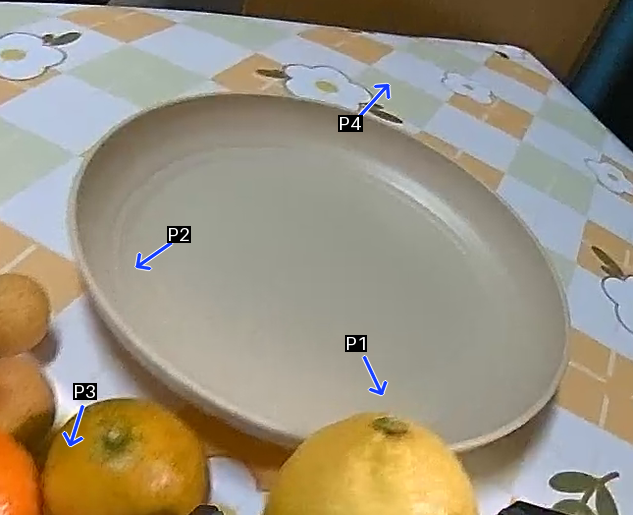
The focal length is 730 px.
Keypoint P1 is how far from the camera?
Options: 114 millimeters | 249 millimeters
249 millimeters
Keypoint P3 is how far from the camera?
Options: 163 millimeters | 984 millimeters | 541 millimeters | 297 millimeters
163 millimeters
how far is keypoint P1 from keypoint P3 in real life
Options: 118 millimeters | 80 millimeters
118 millimeters
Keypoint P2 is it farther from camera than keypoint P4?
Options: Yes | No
No
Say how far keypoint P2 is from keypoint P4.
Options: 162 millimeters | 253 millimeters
253 millimeters
